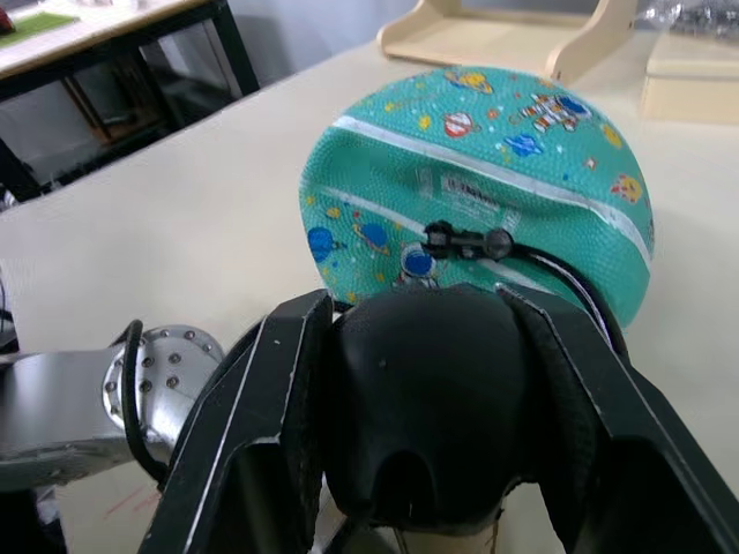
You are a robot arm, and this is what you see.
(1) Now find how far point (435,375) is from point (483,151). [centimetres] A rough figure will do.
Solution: around 14 cm
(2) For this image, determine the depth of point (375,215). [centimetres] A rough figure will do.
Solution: around 23 cm
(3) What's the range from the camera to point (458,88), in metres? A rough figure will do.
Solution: around 0.20 m
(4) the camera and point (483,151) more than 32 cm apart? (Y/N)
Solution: N
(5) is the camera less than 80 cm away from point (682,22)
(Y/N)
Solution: Y
